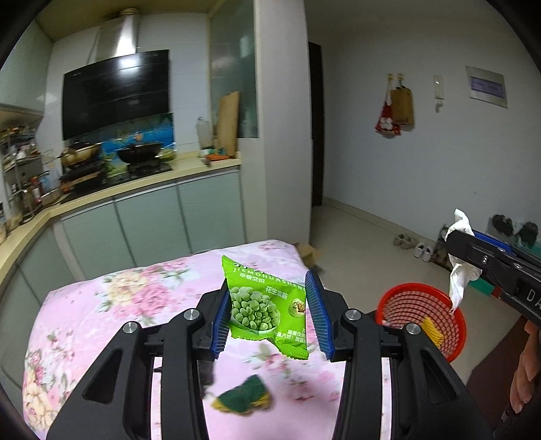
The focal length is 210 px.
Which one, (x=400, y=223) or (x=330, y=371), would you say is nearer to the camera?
(x=330, y=371)

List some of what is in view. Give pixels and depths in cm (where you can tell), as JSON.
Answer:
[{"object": "green-and-yellow scrap", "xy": [241, 399], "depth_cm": 16.7}, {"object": "red mesh basket", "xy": [423, 322]}, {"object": "pink flowered table", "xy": [101, 305], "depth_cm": 29.0}, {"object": "green pea snack packet", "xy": [265, 306], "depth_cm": 9.8}]

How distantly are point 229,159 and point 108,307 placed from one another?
1.031 m

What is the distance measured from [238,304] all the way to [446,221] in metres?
2.038

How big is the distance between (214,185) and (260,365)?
1.059m

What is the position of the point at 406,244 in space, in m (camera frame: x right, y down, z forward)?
(1.222, 0.176, 1.567)

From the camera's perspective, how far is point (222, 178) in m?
1.173

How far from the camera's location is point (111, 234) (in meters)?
0.891

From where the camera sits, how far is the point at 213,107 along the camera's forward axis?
1.396m

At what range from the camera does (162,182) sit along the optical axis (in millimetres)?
993

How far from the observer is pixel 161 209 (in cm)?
102.8

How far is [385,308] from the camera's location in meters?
0.351

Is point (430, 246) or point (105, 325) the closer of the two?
point (105, 325)

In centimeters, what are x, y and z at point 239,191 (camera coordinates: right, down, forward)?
(-18.7, -20.4, 126.8)

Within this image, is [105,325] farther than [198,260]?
No

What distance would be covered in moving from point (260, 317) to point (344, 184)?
2429 mm

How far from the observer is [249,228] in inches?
52.36

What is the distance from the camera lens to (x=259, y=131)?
945 millimetres
